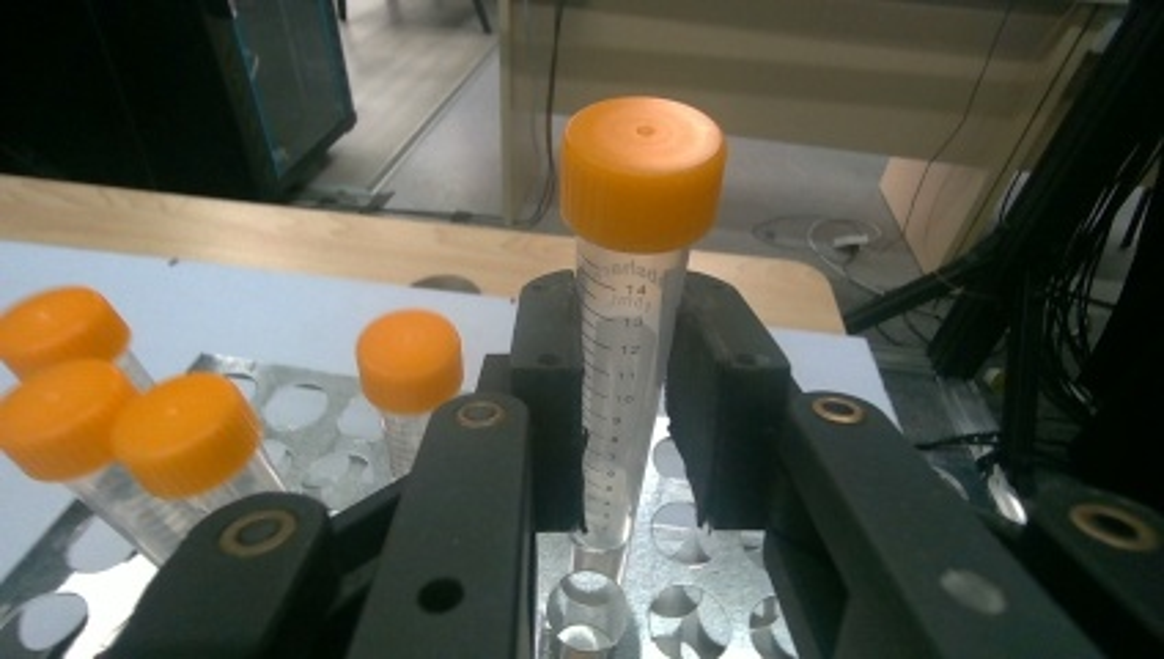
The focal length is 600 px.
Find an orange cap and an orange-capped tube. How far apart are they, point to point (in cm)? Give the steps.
Orange cap: at (410, 341), depth: about 12.2 cm
Orange-capped tube: at (61, 407), depth: about 10.5 cm
Offset in the image plane: about 5.8 cm
Depth offset = 12.2 - 10.5 = 1.7 cm
Total distance = sqrt(offset in the image plane^2 + depth offset^2) = sqrt(5.8^2 + 1.7^2) = 6.0 cm
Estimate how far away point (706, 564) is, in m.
0.216
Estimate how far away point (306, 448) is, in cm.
25.5
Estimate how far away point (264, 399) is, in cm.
27.5
